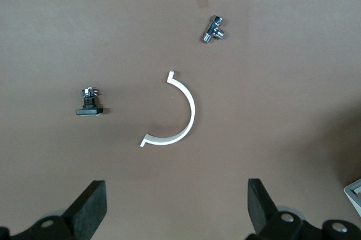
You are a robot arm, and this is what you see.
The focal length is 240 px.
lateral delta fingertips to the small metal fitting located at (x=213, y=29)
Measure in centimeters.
5.1 to the right
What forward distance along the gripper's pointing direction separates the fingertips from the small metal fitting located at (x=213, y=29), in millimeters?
365
